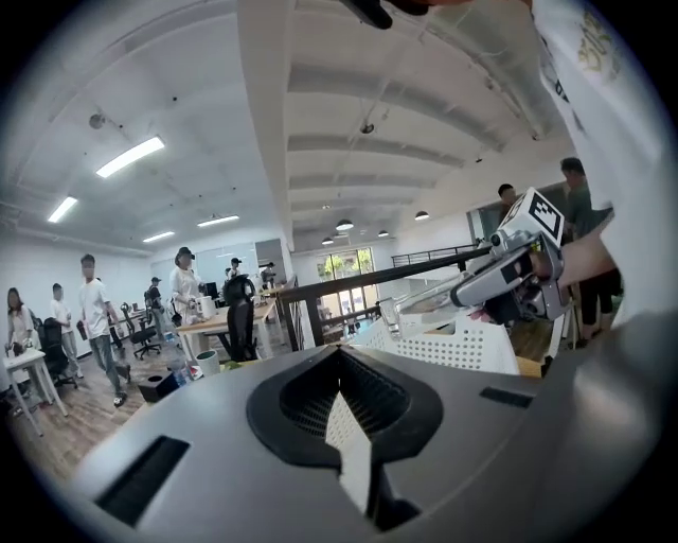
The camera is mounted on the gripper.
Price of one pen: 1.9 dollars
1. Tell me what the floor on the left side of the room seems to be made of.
It seems to be made of wood or wood-look planks.
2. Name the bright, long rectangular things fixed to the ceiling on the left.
Ceiling lights
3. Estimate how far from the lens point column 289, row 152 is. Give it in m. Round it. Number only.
2.8
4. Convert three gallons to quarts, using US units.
12 quarts
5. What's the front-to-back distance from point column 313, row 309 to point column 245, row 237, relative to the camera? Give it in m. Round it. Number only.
3.7
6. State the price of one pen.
One pen costs 1.9 dollars.
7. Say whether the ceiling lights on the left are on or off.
The ceiling lights are on.
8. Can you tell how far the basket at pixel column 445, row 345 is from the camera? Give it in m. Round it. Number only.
0.3
